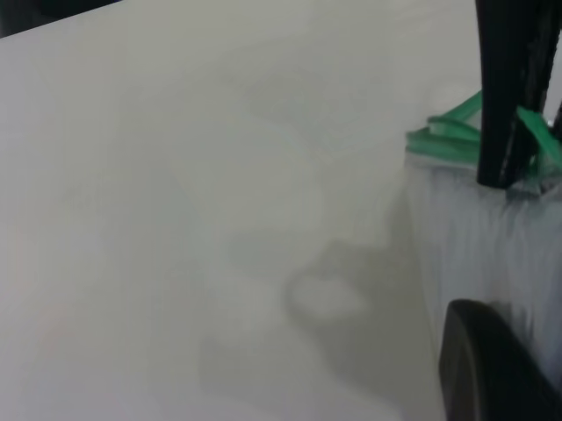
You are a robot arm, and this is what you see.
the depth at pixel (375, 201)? approximately 14.1 inches
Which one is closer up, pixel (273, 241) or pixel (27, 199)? pixel (273, 241)
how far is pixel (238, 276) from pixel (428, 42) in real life approximately 10.2 inches
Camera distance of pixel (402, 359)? approximately 11.4 inches
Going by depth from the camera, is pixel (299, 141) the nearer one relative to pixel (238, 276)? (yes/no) no
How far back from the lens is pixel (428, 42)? approximately 17.7 inches
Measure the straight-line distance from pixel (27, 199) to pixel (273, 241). approximately 8.0 inches
